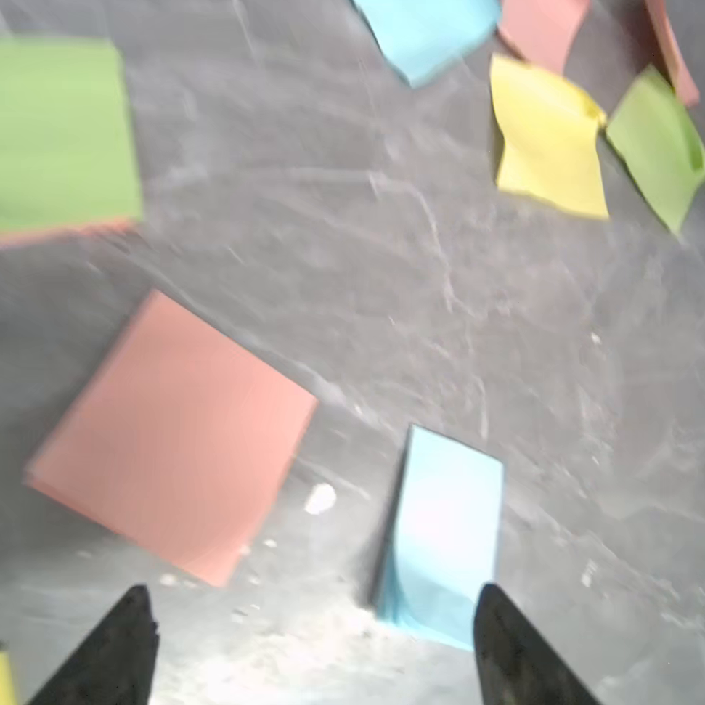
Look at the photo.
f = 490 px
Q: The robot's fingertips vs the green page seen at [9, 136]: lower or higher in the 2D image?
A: Lower.
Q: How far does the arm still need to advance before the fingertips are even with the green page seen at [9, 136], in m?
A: 0.132 m.
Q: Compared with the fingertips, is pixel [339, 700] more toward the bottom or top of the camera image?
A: Bottom.
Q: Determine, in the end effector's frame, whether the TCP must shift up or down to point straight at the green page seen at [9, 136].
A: Up.
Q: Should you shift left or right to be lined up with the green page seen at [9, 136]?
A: Left.
